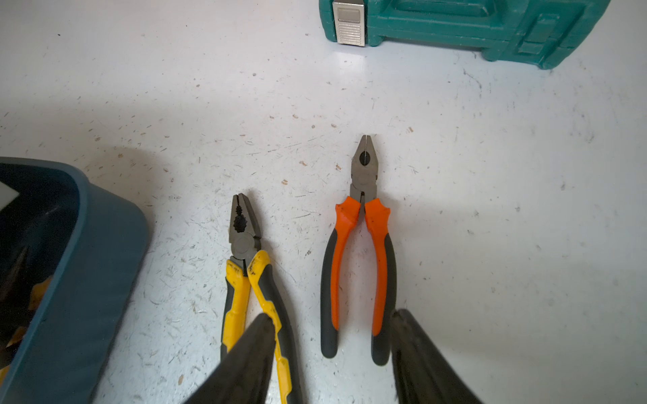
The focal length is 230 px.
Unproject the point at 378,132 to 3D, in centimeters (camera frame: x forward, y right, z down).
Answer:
(22.1, 4.9, -6.0)

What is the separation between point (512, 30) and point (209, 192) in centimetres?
30.8

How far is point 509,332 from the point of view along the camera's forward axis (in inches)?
6.16

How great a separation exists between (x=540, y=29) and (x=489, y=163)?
4.37 inches

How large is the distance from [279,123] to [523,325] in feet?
0.844

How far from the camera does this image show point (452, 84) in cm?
22.8

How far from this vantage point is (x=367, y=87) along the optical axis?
24.0cm

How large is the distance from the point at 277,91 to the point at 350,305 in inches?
8.64

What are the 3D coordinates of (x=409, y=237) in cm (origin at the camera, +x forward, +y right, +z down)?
(18.6, 6.6, 3.0)

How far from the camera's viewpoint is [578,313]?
155 mm

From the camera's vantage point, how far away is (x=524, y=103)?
21.2cm

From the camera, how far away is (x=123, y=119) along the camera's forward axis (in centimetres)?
27.2

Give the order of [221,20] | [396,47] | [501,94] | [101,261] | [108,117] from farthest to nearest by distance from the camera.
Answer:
[221,20] > [108,117] > [396,47] > [501,94] > [101,261]

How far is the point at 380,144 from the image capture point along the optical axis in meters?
0.216

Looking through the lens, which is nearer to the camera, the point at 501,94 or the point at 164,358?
the point at 164,358

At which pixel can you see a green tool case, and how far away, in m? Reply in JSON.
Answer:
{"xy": [472, 28], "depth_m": 0.206}

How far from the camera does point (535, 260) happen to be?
0.169 metres

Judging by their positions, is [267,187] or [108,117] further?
[108,117]
